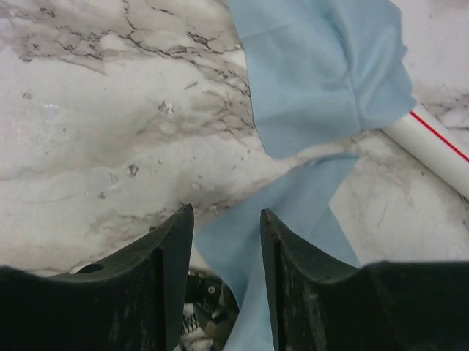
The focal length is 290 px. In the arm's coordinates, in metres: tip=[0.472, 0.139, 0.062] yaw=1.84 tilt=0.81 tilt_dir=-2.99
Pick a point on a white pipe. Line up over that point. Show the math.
White pipe: pixel (418, 131)
Where the gripper would land: (220, 202)
Gap right in the image ≈ 0.122 m
Gap up in the image ≈ 0.044 m
Image right, in the arm's axes = (cos(yaw), sin(yaw)) = (cos(1.84), sin(1.84)) = (-0.266, 0.964)
Image up, in the arm's axes = (-sin(yaw), cos(yaw)) = (-0.964, -0.266)
Move = gap right × image right + gap up × image up = 0.122 × (-0.266, 0.964) + 0.044 × (-0.964, -0.266) = (-0.075, 0.106) m
Target = tip + move = (0.472, 0.139) + (-0.075, 0.106) = (0.397, 0.245) m
Distance to move = √((-0.075)² + 0.106²) = 0.130 m
Lined up already (within 0.02 m)? 0.130 ≥ 0.02, so no
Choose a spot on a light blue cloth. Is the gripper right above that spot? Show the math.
Light blue cloth: pixel (330, 80)
Where the gripper would land: (220, 202)
Gap right in the image ≈ 0.065 m
Gap up in the image ≈ 0.075 m
Image right, in the arm's axes = (cos(yaw), sin(yaw)) = (cos(1.84), sin(1.84)) = (-0.266, 0.964)
Image up, in the arm's axes = (-sin(yaw), cos(yaw)) = (-0.964, -0.266)
Move = gap right × image right + gap up × image up = 0.065 × (-0.266, 0.964) + 0.075 × (-0.964, -0.266) = (-0.090, 0.043) m
Target = tip + move = (0.472, 0.139) + (-0.090, 0.043) = (0.382, 0.182) m
Distance to move = √((-0.090)² + 0.043²) = 0.100 m
Lined up (within 0.02 m)? 0.100 ≥ 0.02, so no
